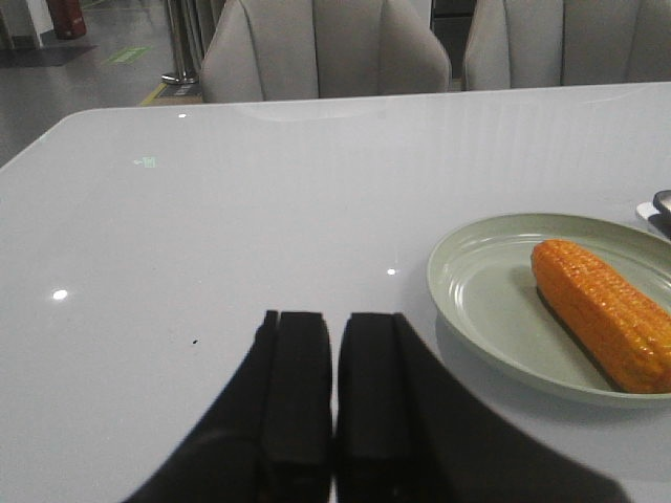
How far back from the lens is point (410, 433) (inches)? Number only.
3.2
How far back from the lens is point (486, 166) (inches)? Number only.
23.4
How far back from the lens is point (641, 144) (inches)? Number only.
24.8
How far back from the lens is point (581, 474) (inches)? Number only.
2.5
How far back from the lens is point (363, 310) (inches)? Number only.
14.9
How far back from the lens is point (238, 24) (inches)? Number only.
39.5
